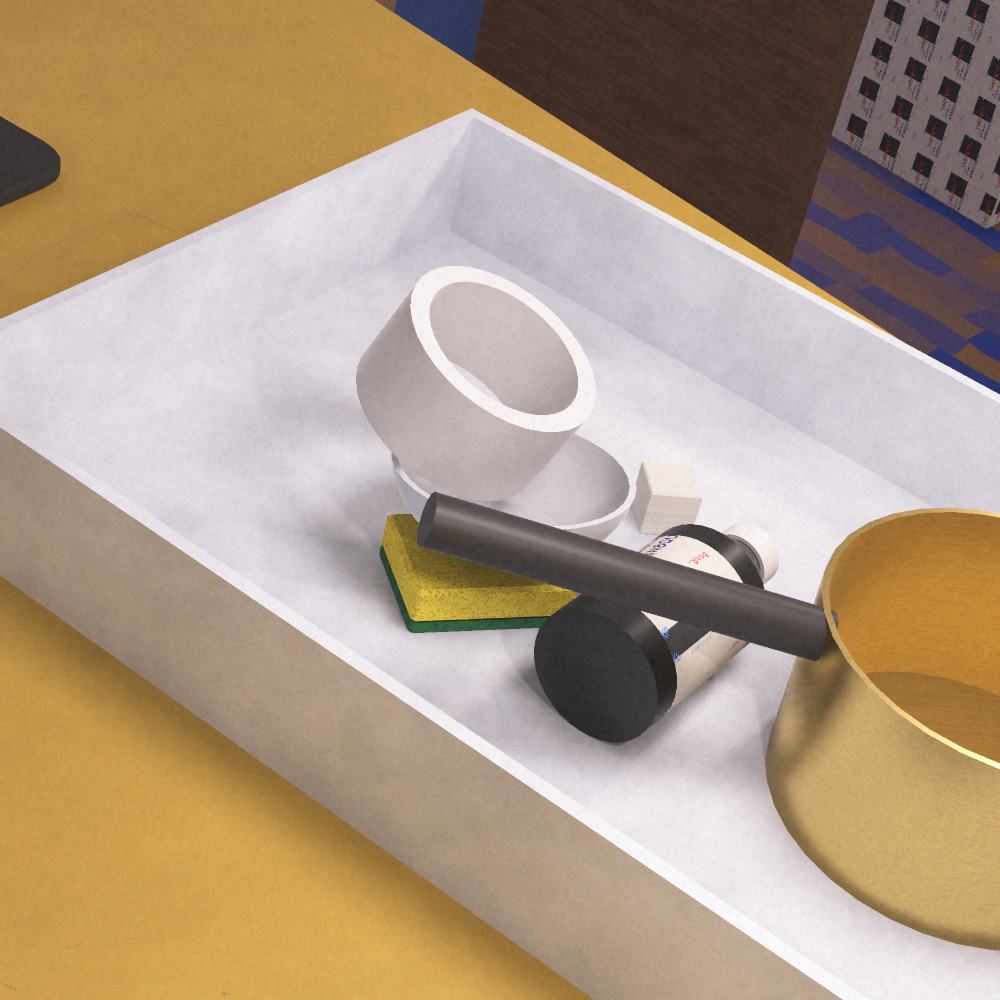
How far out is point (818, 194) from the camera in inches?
136.61

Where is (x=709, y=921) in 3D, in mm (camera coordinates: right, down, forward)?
(74, 149, 813)

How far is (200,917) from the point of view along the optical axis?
86.0cm

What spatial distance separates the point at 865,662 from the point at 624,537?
132 mm

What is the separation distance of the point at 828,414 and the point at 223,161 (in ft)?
1.237

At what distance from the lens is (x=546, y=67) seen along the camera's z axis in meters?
2.676

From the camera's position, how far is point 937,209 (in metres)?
3.509

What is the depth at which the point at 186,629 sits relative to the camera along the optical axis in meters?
0.926

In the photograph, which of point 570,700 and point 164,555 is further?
point 570,700

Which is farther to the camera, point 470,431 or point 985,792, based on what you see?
point 470,431

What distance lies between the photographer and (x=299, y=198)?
1.143 meters

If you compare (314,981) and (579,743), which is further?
(579,743)

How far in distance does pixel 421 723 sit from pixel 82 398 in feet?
0.988

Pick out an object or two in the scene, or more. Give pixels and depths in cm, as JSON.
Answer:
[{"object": "bottle", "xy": [641, 651], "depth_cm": 94.0}]

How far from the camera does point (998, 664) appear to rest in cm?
104.1

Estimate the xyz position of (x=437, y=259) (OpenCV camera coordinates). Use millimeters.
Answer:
(-34, -132, 1261)

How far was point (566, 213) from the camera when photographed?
1.234m

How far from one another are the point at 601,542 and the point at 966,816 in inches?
6.90
